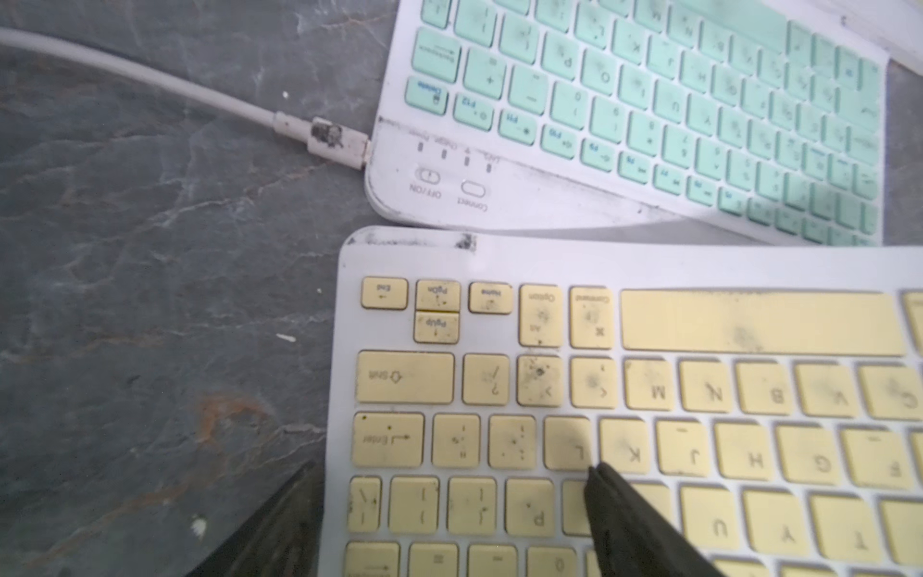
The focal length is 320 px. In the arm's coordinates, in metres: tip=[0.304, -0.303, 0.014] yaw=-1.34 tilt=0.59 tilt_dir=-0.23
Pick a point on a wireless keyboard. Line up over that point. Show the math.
Wireless keyboard: at (722, 369)
Spot straight below the gripper: (458, 474)
Gap right in the picture ≈ 0.077 m
Gap up in the picture ≈ 0.028 m
Picture right, in the arm's axes = (cos(yaw), sin(yaw)) = (cos(-1.34), sin(-1.34)) = (0.229, -0.973)
Picture up, in the arm's axes = (-sin(yaw), cos(yaw)) = (0.973, 0.229)
Move = gap right · picture right + gap up · picture up = 0.077 · (0.229, -0.973) + 0.028 · (0.973, 0.229) = (0.045, -0.069) m
Target = tip + move = (0.304, -0.303) + (0.045, -0.069) = (0.349, -0.372) m
Length of the move = √(0.045² + (-0.069)²) = 0.082 m
Lined up already (within 0.02 m)? 0.082 ≥ 0.02, so no
